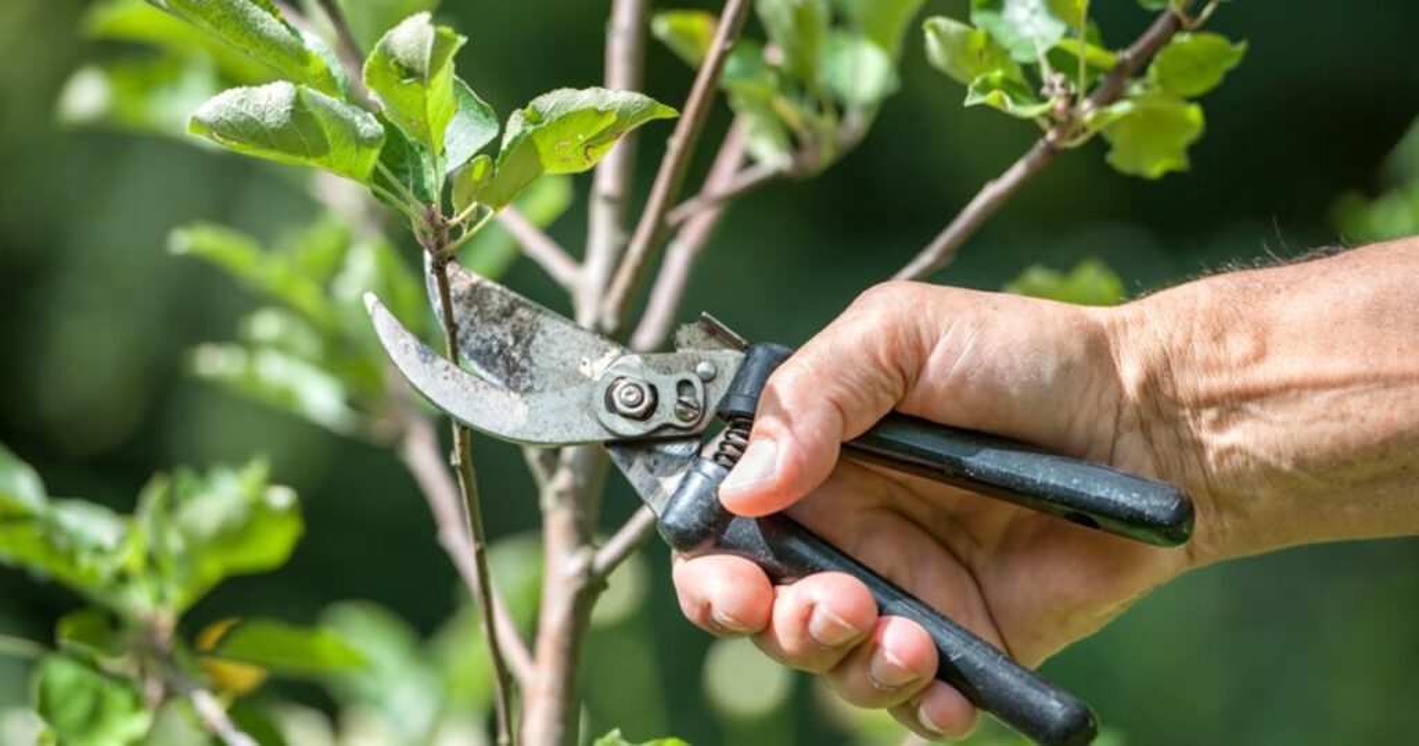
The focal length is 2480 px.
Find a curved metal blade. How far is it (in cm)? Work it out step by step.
Location: (487, 395)
Edges: (365, 304), (606, 438)
Apparent size = √((606 - 365)² + (438 - 304)²) = 276 px
True size ≈ 6.3 cm
Depth = focal length · true size / apparent size = 2480 · 6.3 / 276 = 56.6 cm
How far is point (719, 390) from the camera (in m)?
0.60
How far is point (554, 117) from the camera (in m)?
0.51
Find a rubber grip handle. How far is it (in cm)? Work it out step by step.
Location: (1030, 477)
Edges: (843, 444), (1189, 520)
Apparent size = √((1189 - 843)² + (520 - 444)²) = 354 px
True size ≈ 8.3 cm
Depth = focal length · true size / apparent size = 2480 · 8.3 / 354 = 58.1 cm
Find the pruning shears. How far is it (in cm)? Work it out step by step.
Location: (685, 467)
Edges: (366, 302), (1184, 541)
Apparent size = √((1184 - 366)² + (541 - 302)²) = 852 px
True size ≈ 20.3 cm
Depth = focal length · true size / apparent size = 2480 · 20.3 / 852 = 59.1 cm
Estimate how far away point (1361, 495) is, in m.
0.65
